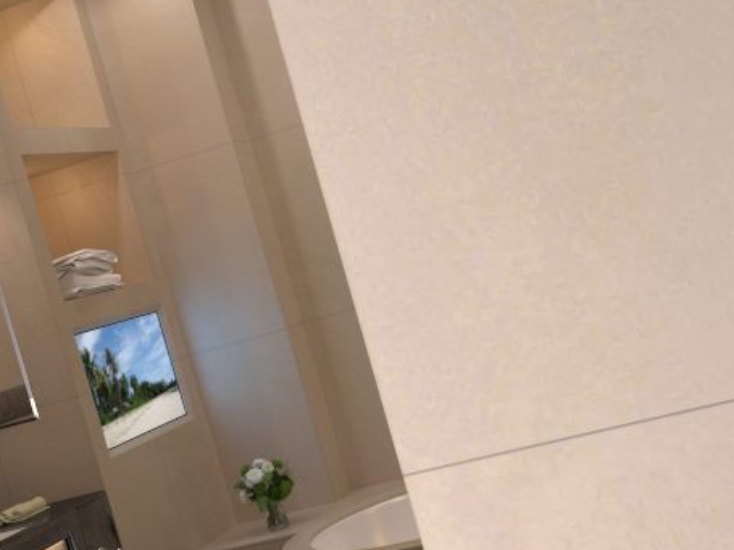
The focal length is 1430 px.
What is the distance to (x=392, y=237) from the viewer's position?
91 cm

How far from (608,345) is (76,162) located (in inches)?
160

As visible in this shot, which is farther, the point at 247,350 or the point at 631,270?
the point at 247,350

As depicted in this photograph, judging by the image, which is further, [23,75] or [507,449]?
[23,75]

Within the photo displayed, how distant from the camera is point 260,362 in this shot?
4.77 metres

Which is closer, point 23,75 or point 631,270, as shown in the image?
point 631,270

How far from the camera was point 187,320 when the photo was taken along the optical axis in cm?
484

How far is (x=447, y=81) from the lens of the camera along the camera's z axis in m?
0.89

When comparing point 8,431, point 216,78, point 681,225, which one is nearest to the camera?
point 681,225

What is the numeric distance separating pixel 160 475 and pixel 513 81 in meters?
3.73

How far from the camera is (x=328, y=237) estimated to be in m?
4.81

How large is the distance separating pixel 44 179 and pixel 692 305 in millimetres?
4215

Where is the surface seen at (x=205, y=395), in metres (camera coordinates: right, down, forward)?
(-0.55, 0.41, 4.84)

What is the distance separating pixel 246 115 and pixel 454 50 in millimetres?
4021

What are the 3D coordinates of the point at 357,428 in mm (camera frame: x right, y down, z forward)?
(-32, 521, 4851)

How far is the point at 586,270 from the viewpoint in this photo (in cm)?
87

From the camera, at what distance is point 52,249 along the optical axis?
4.88 meters

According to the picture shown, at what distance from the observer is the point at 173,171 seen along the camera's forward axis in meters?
4.80

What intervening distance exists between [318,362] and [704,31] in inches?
160

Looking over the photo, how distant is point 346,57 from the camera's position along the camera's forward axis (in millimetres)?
907

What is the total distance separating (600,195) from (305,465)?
3966mm

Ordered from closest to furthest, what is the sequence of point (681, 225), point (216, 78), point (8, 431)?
point (681, 225)
point (8, 431)
point (216, 78)

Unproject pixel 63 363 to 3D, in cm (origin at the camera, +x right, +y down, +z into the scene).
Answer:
(-87, 26, 413)
